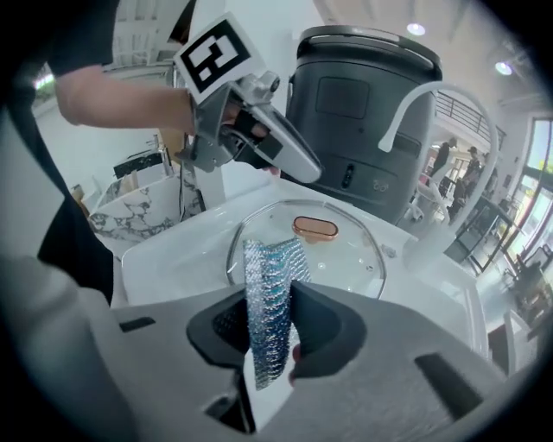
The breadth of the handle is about 0.038 m.
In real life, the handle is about 0.069 m long.
